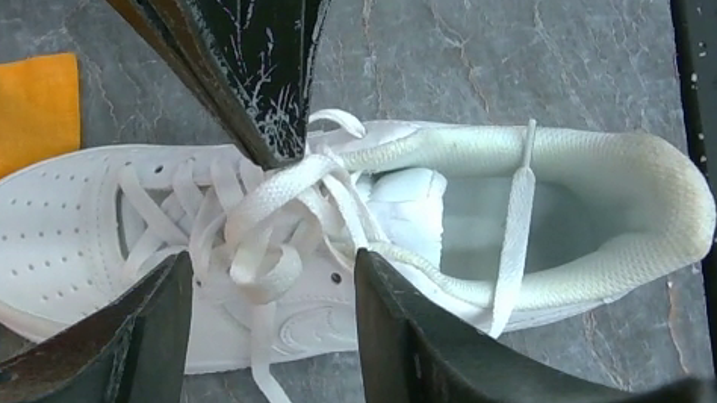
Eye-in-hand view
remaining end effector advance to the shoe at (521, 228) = 4.4 centimeters
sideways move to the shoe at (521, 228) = 8.8 centimeters to the right
